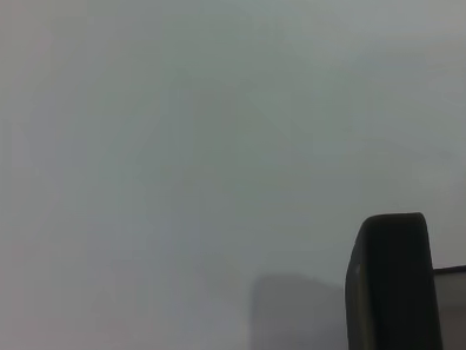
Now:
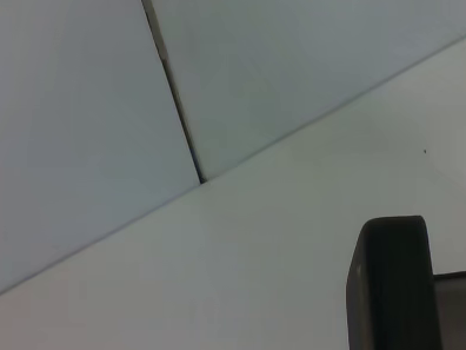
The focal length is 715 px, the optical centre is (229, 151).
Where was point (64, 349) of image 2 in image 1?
out of view
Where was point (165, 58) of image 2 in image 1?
out of view
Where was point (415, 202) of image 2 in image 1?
[145, 24]
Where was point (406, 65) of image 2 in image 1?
out of view
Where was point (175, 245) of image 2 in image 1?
out of view
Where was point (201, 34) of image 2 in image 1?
out of view
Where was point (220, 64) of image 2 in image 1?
out of view
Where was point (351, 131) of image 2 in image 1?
out of view
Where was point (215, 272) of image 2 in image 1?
out of view
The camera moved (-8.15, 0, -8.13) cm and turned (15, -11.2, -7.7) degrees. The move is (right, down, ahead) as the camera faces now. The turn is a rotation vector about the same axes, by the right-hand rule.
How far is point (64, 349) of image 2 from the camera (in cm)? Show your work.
Match in image 1: out of view, so can't triangulate
Depth by eye ~ 40.1 cm
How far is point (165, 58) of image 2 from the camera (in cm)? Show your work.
Match in image 1: out of view, so can't triangulate
Depth by eye ~ 38.4 cm
